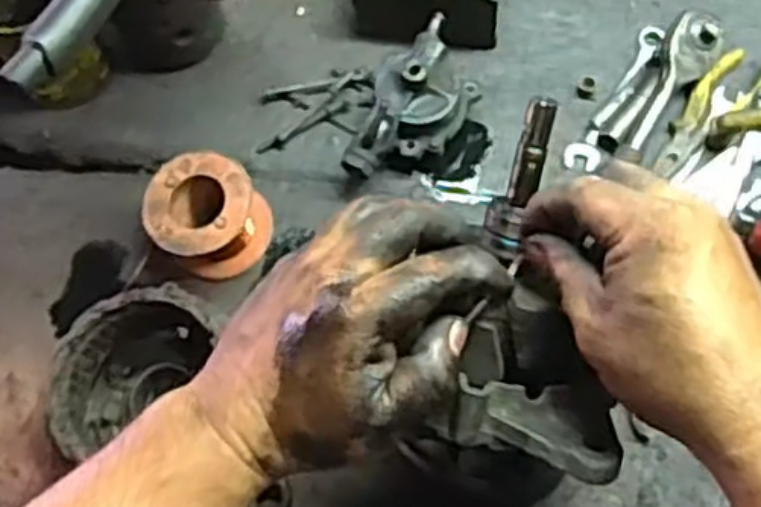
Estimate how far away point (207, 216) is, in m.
0.70
